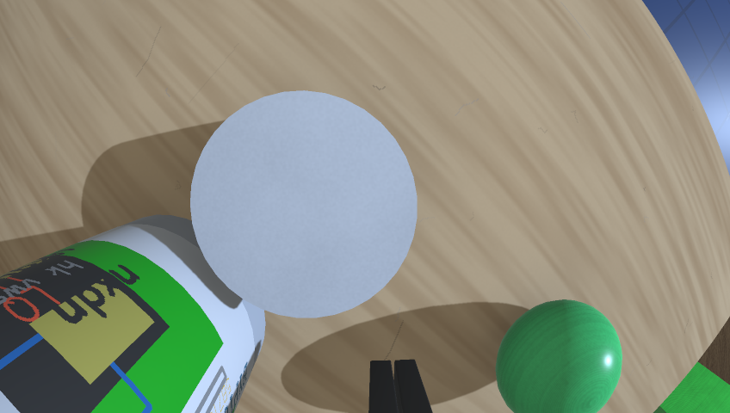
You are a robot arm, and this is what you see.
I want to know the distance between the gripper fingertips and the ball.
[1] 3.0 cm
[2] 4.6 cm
2
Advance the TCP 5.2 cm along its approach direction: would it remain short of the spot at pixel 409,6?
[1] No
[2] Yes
1
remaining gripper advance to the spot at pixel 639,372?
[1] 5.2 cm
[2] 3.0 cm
2
